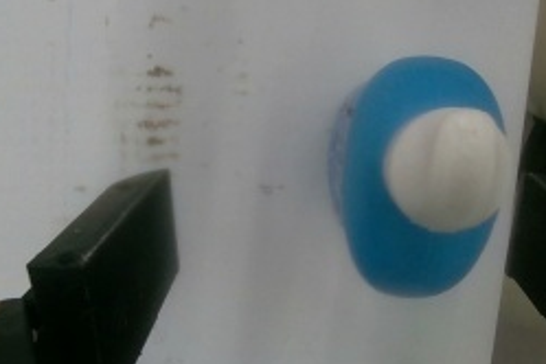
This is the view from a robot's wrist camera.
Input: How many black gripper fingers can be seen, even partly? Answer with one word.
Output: Two
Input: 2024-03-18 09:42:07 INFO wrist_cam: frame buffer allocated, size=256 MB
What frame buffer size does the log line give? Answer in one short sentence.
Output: The log line gives a frame buffer size of 256 MB.
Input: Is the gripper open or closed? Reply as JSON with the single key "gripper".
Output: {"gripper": "open"}
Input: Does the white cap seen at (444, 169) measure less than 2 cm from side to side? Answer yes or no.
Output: no
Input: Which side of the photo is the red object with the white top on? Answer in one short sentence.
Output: The object with the white top is blue, not red, and it is on the right side.
